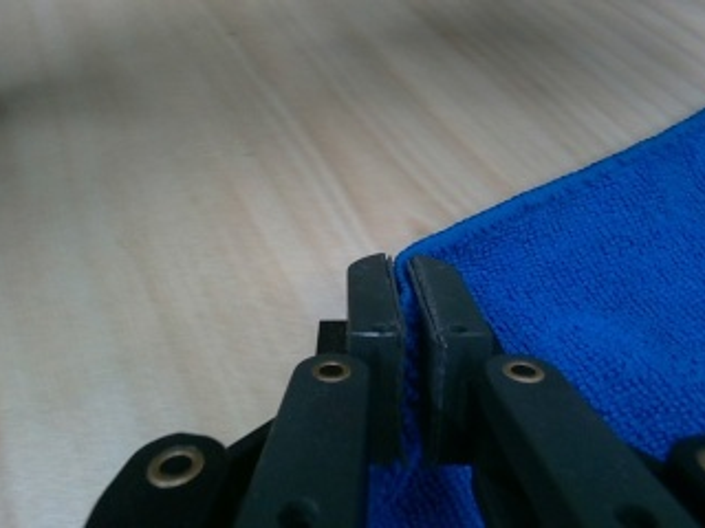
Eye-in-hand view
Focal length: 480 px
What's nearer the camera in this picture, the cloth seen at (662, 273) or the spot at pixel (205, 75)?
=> The cloth seen at (662, 273).
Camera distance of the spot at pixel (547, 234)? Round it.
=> 12 centimeters.
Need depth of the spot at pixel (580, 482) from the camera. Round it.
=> 5 centimeters.
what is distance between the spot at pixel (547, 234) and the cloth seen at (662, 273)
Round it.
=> 3 centimeters.
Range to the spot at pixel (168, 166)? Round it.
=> 16 centimeters.
